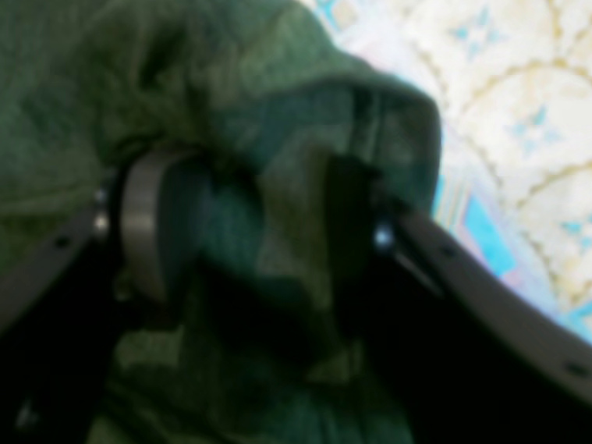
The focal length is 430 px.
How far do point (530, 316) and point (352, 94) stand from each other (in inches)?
2.29

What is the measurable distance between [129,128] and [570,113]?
109 mm

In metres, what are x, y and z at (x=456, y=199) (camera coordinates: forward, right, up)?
(0.115, 0.041, 0.006)

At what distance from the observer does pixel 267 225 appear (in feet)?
0.35

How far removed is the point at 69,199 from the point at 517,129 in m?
0.12

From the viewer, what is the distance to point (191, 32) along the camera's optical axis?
99 millimetres

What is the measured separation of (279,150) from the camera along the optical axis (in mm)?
102

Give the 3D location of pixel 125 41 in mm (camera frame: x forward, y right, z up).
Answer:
(101, -43, 45)

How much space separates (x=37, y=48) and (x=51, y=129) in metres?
0.02

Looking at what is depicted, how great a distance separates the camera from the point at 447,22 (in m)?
0.11

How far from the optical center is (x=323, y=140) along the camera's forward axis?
10.2cm

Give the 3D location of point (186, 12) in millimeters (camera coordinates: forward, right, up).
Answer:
(97, -26, 50)

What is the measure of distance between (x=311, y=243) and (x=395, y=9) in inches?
2.40

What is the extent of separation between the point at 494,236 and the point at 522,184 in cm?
1.4

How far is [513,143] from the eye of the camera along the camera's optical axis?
0.364ft

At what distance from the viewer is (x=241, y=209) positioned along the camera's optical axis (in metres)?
0.11

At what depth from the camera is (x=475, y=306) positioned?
0.07 metres

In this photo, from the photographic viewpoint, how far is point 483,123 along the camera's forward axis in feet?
0.36
